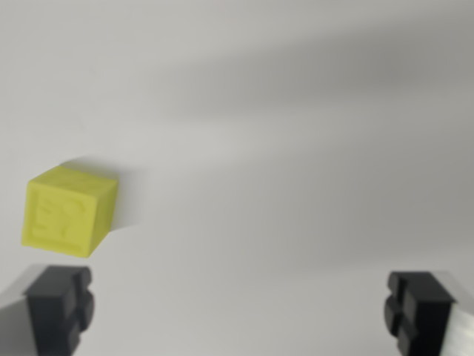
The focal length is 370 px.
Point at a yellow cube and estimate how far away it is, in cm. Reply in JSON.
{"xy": [68, 211], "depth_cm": 29.8}
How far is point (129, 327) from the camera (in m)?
0.377
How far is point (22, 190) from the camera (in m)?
0.342
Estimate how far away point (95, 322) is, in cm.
37.5
